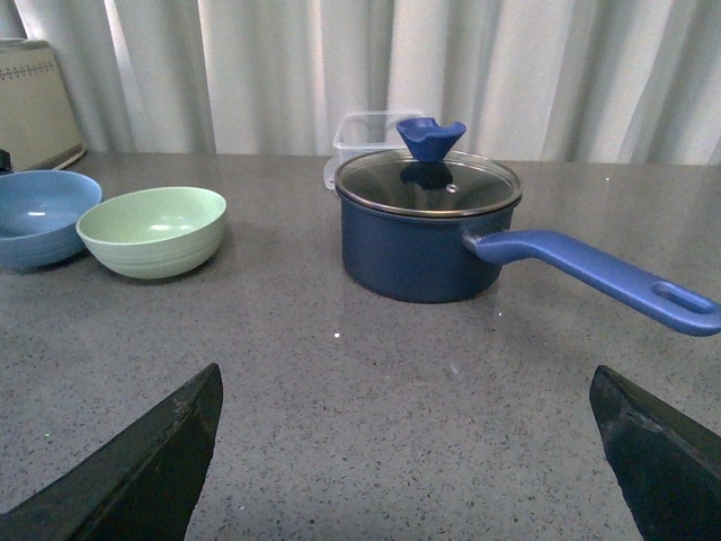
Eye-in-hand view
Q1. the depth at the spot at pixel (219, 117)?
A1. 75.8 cm or so.

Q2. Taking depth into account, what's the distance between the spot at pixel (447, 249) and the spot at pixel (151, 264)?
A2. Looks like 25.1 cm.

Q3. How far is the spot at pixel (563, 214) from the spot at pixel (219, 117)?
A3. Roughly 56.6 cm in a straight line.

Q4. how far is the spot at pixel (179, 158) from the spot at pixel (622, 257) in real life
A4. My estimate is 68.6 cm.

